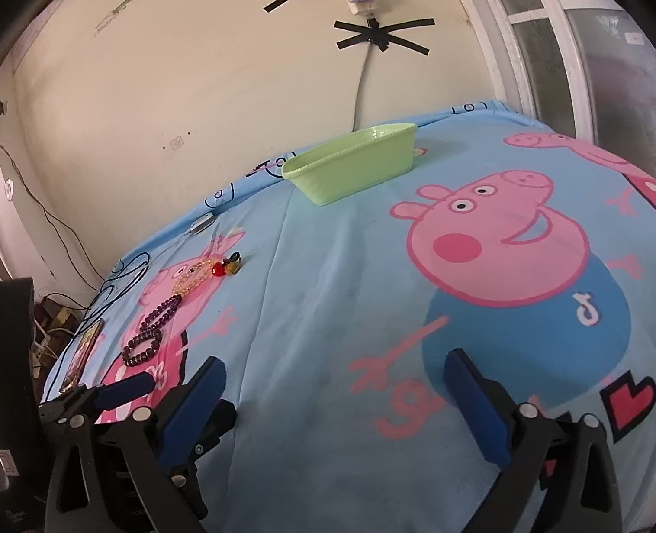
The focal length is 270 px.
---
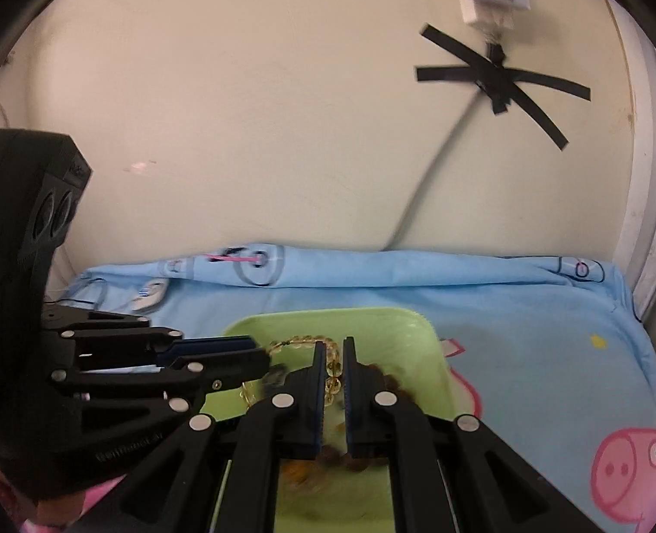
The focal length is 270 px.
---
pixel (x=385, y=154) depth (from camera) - 10.5 inches
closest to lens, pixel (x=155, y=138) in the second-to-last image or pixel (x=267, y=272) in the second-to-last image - pixel (x=267, y=272) in the second-to-last image
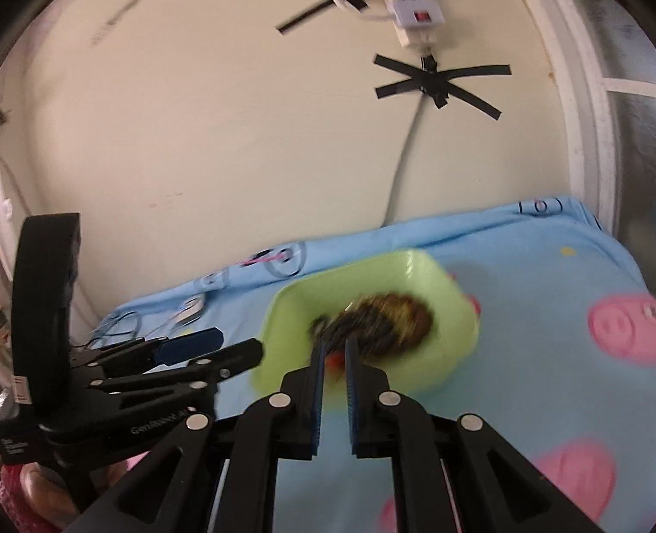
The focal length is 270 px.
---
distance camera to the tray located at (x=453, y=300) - 7.6 inches
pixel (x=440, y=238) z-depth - 14.4 inches
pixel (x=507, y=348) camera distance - 7.1 inches
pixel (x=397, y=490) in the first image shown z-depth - 2.8 inches
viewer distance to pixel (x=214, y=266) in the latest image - 19.3 inches
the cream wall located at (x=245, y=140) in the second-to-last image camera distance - 11.3 inches
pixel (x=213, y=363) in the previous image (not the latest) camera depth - 4.2 inches
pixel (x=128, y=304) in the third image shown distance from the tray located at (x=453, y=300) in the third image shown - 29.2 inches
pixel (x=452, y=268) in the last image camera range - 12.3 inches
